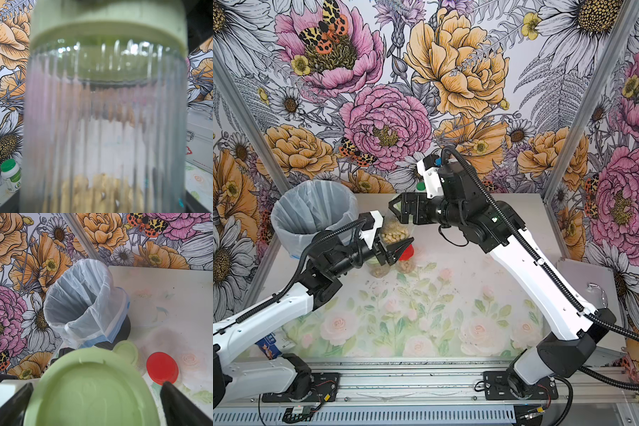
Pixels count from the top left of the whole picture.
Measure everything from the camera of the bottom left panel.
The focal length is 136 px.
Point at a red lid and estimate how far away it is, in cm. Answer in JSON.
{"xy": [161, 370], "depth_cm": 32.0}
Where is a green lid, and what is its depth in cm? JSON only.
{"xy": [126, 351], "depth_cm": 38.1}
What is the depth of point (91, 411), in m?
0.086
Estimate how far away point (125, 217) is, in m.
0.520
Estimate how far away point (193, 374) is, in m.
0.387
